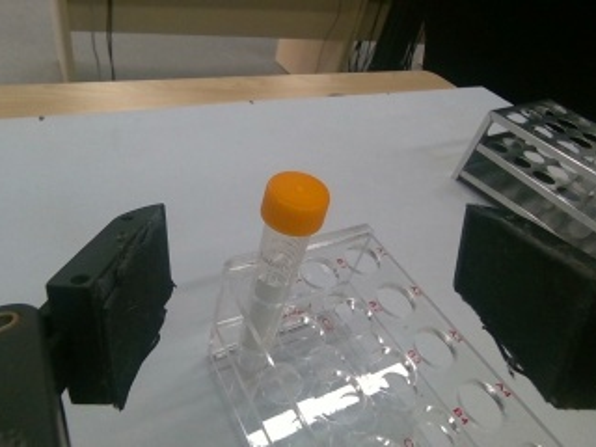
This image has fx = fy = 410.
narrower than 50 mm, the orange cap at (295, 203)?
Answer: Yes
